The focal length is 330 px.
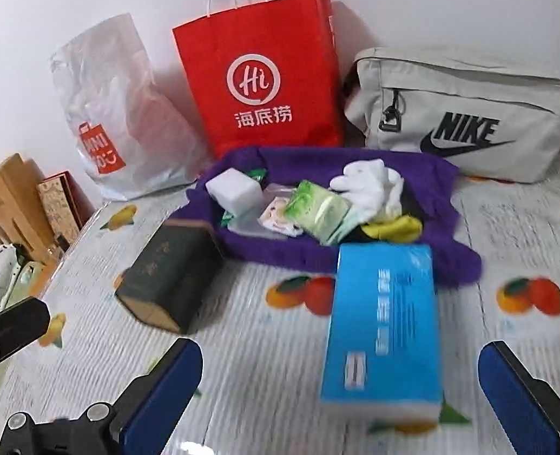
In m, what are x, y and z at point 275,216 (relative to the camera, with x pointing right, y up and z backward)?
(-0.007, 0.014, -0.440)

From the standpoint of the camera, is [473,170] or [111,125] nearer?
[473,170]

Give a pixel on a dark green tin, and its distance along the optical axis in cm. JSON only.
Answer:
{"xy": [172, 280], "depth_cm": 33.2}

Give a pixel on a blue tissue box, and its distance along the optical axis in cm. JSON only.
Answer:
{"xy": [383, 329], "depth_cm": 23.4}

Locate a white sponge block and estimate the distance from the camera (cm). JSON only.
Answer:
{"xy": [232, 188], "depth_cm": 46.0}

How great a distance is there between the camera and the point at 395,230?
0.33 metres

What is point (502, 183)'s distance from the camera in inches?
16.28

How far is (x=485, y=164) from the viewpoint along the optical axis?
1.342 feet

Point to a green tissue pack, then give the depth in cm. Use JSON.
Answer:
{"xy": [318, 207], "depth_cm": 37.9}

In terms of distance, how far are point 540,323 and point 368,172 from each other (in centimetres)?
25.8

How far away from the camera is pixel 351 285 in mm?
275

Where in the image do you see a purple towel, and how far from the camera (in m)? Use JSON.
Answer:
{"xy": [280, 253], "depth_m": 0.375}

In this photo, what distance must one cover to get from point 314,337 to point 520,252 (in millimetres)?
259

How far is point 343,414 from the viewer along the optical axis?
219 millimetres

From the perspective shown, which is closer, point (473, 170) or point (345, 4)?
point (473, 170)

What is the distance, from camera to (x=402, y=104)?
16.83 inches

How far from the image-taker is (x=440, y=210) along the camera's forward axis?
0.36 meters

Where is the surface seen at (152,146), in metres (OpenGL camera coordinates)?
(-0.216, 0.134, -0.517)

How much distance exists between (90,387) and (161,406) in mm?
334

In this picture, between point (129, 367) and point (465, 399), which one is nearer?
point (465, 399)

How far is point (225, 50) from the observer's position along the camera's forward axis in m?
0.45

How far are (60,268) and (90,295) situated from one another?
0.455 feet

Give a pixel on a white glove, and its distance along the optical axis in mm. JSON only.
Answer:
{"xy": [369, 183], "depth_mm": 369}
